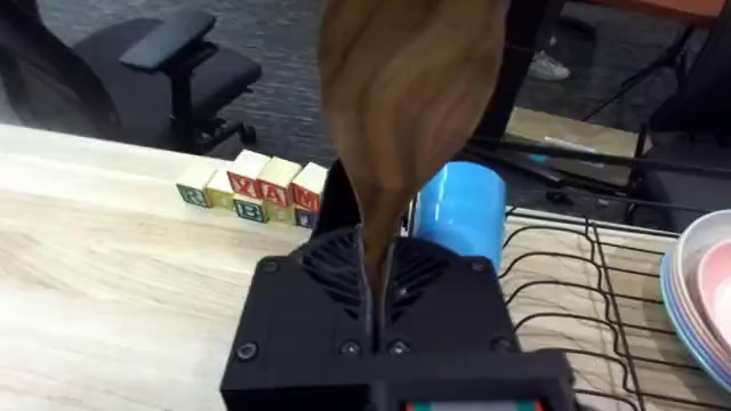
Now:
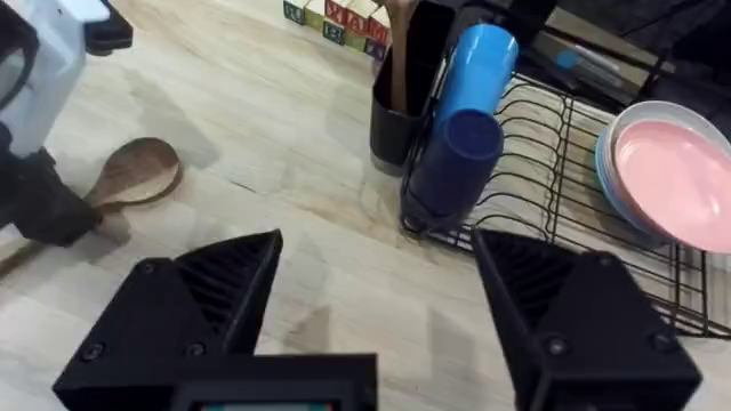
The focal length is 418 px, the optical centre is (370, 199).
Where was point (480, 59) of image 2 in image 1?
[458, 216]
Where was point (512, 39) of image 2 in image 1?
[495, 175]
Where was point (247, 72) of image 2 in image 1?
[126, 296]
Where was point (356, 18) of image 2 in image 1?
[274, 189]
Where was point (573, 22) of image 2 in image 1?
[533, 117]
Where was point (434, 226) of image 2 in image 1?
out of view
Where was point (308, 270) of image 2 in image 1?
out of view
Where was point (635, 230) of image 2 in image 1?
out of view
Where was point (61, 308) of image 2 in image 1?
out of view
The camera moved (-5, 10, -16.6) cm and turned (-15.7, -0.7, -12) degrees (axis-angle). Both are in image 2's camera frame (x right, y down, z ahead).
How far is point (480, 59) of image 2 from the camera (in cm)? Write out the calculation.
In image 1: (458, 216)
Lens distortion: small
Without the rotation = (458, 216) rotated by (15.7, 0.7, 12) degrees = (472, 120)
Disparity in y = 120 − 59 = 61 px
Pixels from centre = 120 − 199 = -79 px
Depth = (focal length × move down − pixels from centre × move ahead) / disparity = (418 × 10 − (-79) × (-16.6)) / 61 = (4180 − 1311.4) / 61 = 2868.6 / 61 = 47.0 cm
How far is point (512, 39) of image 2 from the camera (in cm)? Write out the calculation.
In image 1: (495, 175)
Lens distortion: small
Without the rotation = (495, 175) rotated by (15.7, 0.7, 12) degrees = (521, 85)
Disparity in y = 85 − 39 = 46 px
Pixels from centre = 85 − 199 = -114 px
Depth = (focal length × move down − pixels from centre × move ahead) / disparity = (418 × 10 − (-114) × (-16.6)) / 46 = (4180 − 1892.4) / 46 = 2287.6 / 46 = 49.7 cm
